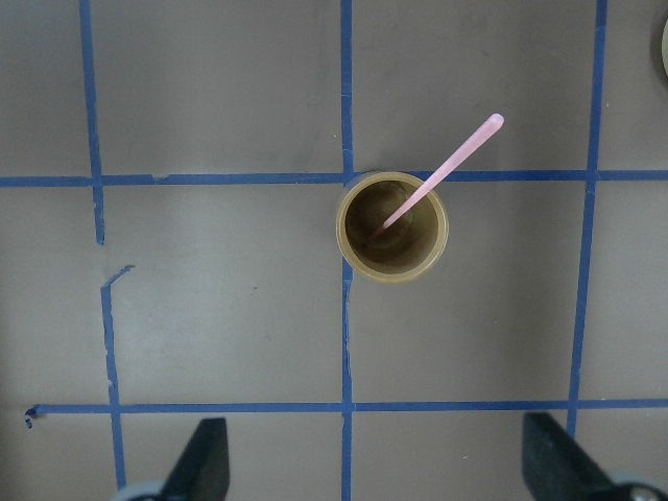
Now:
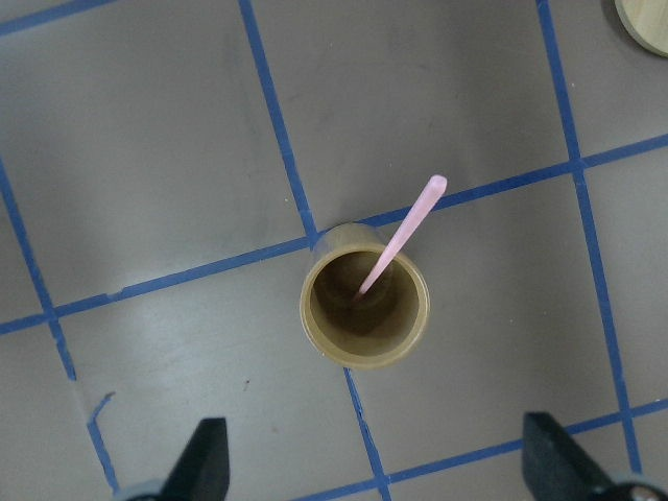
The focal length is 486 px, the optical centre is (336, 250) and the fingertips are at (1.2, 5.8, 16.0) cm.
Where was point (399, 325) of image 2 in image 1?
[410, 259]
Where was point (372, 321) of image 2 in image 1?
[384, 257]
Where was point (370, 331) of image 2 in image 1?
[382, 261]
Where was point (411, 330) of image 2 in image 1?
[424, 260]
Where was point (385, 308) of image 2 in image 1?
[397, 251]
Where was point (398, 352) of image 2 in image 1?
[408, 275]
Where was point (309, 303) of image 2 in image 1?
[344, 215]
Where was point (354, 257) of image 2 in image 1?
[380, 200]
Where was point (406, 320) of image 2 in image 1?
[419, 255]
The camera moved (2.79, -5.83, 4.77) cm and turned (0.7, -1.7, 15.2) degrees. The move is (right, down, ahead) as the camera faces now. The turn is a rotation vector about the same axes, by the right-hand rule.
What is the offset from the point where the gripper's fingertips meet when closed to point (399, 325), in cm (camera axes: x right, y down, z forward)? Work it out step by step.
Match in image 1: (410, 259)
Lens distortion: small
Without the rotation = (410, 259) rotated by (-0.7, 1.7, -15.2) degrees = (425, 243)
Parallax in y = 243 - 325 = -82 px
Pixels from centre = 243 - 250 = -7 px
Depth = (focal length * move down - pixels from centre * move ahead) / parallax = (486 * (-5.83) - (-7) * 4.77) / (-82) = (-2833.38 - (-33.39)) / (-82) = -2799.99 / (-82) = 34.1 cm
Right of the camera = (x - centre x) * depth / focal length = (399 - 336) * 34.1 / 486 = 4.4 cm
Down from the camera = (y - centre y) * depth / focal length = (325 - 250) * 34.1 / 486 = 5.3 cm
Offset = (right, down, depth) - fingertips = (4.4, 5.3, 34.1) - (1.2, 5.8, 16.0) = (3.2, -0.5, 18.1) cm
Between the fingers? no
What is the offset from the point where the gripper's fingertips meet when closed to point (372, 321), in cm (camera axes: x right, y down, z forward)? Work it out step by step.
Match in image 1: (384, 257)
Lens distortion: small
Without the rotation = (384, 257) rotated by (-0.7, 1.7, -15.2) degrees = (399, 248)
Parallax in y = 248 - 321 = -73 px
Pixels from centre = 248 - 250 = -2 px
Depth = (focal length * move down - pixels from centre * move ahead) / parallax = (486 * (-5.83) - (-2) * 4.77) / (-73) = (-2833.38 - (-9.54)) / (-73) = -2823.84 / (-73) = 38.7 cm
Right of the camera = (x - centre x) * depth / focal length = (372 - 336) * 38.7 / 486 = 2.9 cm
Down from the camera = (y - centre y) * depth / focal length = (321 - 250) * 38.7 / 486 = 5.7 cm
Offset = (right, down, depth) - fingertips = (2.9, 5.7, 38.7) - (1.2, 5.8, 16.0) = (1.7, -0.1, 22.7) cm
Between the fingers? no
